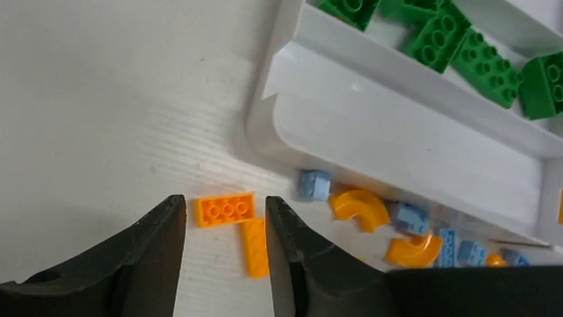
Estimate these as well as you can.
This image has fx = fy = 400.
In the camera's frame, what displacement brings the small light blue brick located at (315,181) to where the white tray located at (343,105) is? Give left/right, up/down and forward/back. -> Right: 2.3 centimetres; up: 4.8 centimetres; forward: 2.7 centimetres
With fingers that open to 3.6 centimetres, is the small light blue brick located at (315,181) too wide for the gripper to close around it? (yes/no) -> No
